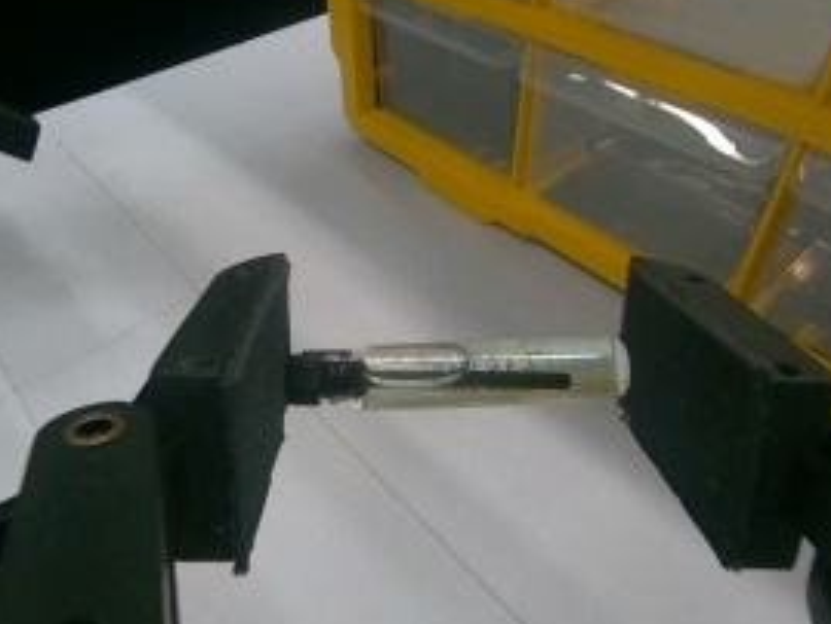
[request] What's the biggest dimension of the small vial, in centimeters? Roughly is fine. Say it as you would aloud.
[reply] Four centimetres
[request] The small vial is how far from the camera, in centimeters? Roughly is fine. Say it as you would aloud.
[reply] Eight centimetres
